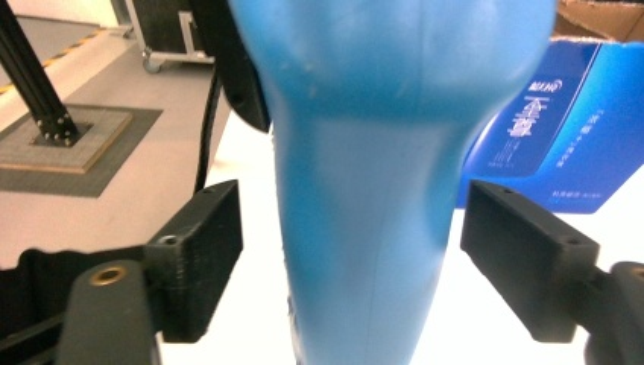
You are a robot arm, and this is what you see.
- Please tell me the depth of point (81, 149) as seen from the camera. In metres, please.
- 1.242 m
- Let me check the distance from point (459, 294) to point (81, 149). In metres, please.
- 1.435 m
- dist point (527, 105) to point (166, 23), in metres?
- 1.812 m
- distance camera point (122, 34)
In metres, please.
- 2.096 m
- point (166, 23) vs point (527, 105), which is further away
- point (166, 23)
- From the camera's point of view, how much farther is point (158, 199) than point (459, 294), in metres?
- 0.868 m
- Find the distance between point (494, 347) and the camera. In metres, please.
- 0.222 m
